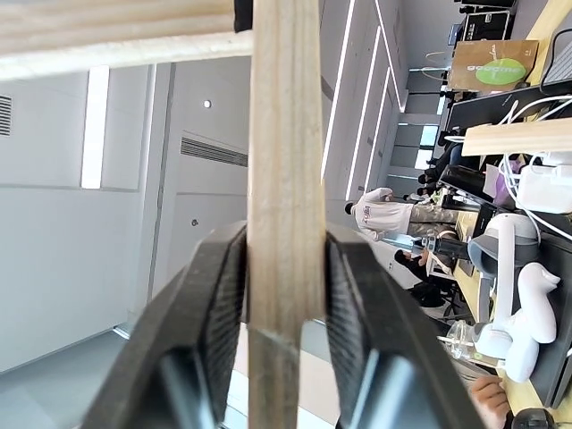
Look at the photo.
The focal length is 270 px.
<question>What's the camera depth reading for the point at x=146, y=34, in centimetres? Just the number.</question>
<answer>11.0</answer>
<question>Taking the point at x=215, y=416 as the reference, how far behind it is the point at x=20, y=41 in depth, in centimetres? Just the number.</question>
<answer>4.8</answer>
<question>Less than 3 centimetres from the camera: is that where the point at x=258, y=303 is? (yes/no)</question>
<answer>no</answer>
